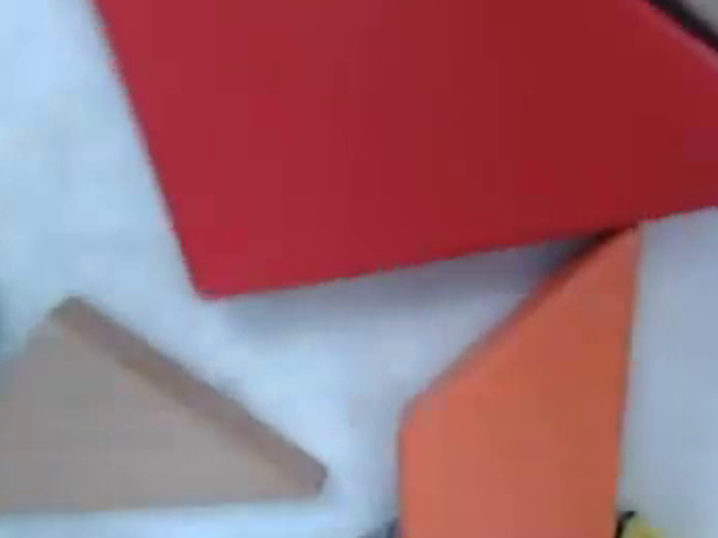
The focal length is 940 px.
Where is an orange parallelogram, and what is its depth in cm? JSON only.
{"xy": [514, 459], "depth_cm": 10.5}
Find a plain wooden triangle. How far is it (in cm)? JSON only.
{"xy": [97, 432], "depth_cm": 10.8}
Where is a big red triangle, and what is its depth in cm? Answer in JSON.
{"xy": [422, 63], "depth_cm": 9.1}
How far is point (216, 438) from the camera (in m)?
0.110
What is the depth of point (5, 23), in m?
0.097
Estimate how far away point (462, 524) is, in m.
0.108
